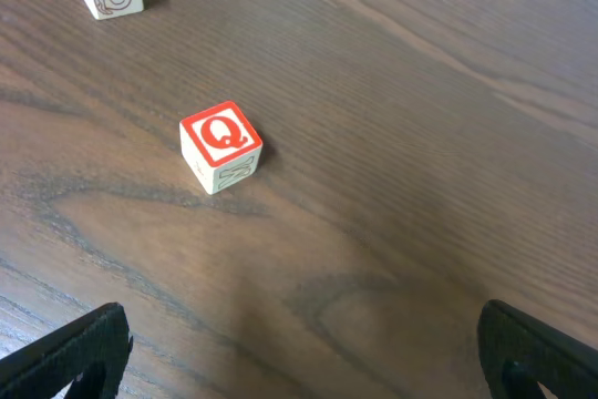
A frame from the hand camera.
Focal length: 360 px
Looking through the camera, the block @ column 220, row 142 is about seventeen centimetres away.
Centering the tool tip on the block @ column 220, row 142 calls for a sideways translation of four centimetres to the left.
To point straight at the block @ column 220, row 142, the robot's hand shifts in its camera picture up.
